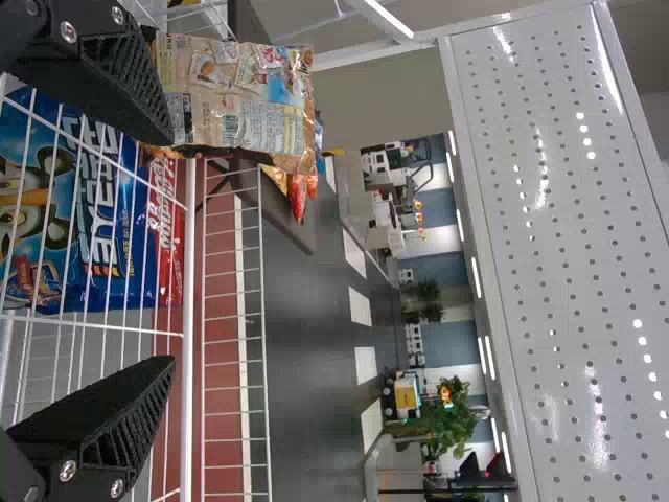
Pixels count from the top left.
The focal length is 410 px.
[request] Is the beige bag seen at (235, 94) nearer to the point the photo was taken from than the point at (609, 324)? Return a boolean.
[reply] false
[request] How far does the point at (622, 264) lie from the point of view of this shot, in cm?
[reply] 39.6 cm
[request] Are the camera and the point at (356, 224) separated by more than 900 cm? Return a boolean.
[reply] false
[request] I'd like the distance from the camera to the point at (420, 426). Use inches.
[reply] 270.5 in
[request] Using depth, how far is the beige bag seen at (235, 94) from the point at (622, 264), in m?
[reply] 0.442 m
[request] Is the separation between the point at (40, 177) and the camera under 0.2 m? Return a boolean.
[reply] false
